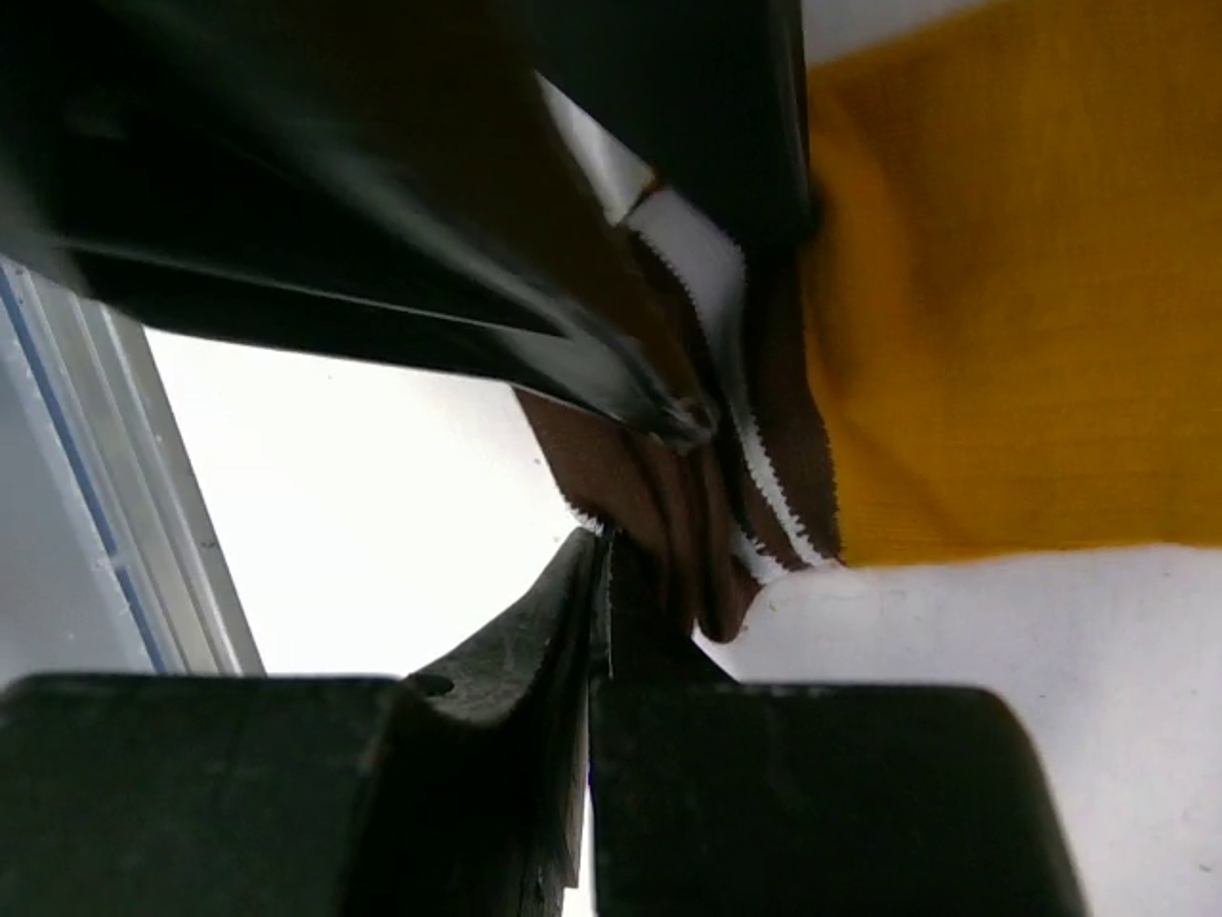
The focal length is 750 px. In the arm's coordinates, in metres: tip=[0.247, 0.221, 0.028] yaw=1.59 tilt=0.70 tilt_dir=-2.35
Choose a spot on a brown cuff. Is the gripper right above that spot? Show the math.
Brown cuff: pixel (669, 505)
Going straight down, the gripper lands at: (645, 512)
Gap right in the image ≈ 0.014 m
Gap up in the image ≈ 0.013 m
Image right, in the arm's axes = (cos(yaw), sin(yaw)) = (cos(1.59), sin(1.59)) = (-0.019, 1.000)
Image up, in the arm's axes = (-sin(yaw), cos(yaw)) = (-1.000, -0.019)
Move = gap right · image right + gap up · image up = 0.014 · (-0.019, 1.000) + 0.013 · (-1.000, -0.019) = (-0.013, 0.014) m
Goal = tip + move = (0.247, 0.221) + (-0.013, 0.014) = (0.234, 0.235) m
Length of the move = √((-0.013)² + 0.014²) = 0.019 m
Lined up (within 0.02 m)? 0.019 < 0.02, so yes
